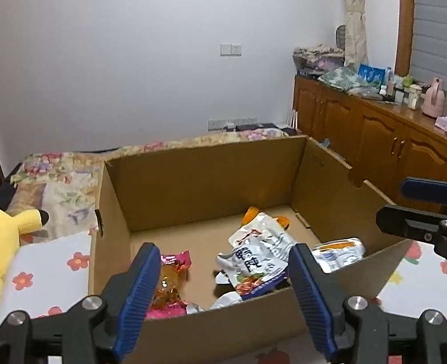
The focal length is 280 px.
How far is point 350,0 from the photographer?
5.233ft

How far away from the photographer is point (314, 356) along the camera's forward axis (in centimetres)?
23.7

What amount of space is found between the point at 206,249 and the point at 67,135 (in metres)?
1.925

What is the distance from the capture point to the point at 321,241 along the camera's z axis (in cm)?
38.7

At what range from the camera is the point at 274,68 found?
2.110 metres

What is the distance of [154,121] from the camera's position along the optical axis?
80.00 inches

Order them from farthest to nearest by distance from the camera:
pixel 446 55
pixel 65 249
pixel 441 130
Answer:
pixel 446 55 > pixel 441 130 > pixel 65 249

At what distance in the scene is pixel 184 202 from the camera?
401mm

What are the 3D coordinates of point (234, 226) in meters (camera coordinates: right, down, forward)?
(0.018, 0.068, 0.420)

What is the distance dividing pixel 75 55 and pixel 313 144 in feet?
6.106

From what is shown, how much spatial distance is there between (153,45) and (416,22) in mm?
1906

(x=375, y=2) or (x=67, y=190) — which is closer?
(x=67, y=190)

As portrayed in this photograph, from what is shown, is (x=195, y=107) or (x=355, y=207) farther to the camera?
(x=195, y=107)

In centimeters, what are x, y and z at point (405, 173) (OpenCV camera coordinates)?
(101.0, -4.5, 128.2)

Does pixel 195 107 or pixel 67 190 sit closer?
pixel 67 190

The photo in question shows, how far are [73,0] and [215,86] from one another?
1.280m

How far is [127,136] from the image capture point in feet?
6.623

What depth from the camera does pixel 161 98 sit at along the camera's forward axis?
1964 millimetres

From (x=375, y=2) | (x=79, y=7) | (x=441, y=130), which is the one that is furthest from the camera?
(x=375, y=2)

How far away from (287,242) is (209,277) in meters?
0.109

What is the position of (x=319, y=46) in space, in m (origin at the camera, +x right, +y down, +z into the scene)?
(0.828, -1.164, 2.063)

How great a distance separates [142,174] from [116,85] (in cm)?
172.4

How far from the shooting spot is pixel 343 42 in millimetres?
1962
